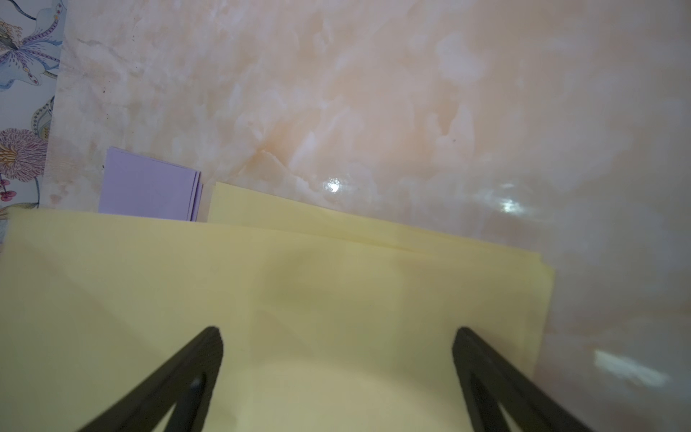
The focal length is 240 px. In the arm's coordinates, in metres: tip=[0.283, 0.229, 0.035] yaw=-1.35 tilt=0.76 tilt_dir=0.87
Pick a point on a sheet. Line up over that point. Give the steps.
Sheet: pixel (337, 317)
Going straight down, the gripper lands at: (365, 326)
Offset right in the image ≈ -0.016 m
Offset up in the image ≈ 0.002 m
Image right, in the arm's axes = (cos(yaw), sin(yaw)) = (cos(-1.35), sin(-1.35)) = (0.219, -0.976)
Image up, in the arm's axes = (-sin(yaw), cos(yaw)) = (0.976, 0.219)
Move = offset right × image right + offset up × image up = -0.016 × (0.219, -0.976) + 0.002 × (0.976, 0.219) = (-0.002, 0.016) m
Goal = tip + move = (0.283, 0.229) + (-0.002, 0.016) = (0.281, 0.245) m
Length of the move = √((-0.002)² + 0.016²) = 0.016 m
Lined up before moving (within 0.02 m)? 0.016 < 0.02, so yes
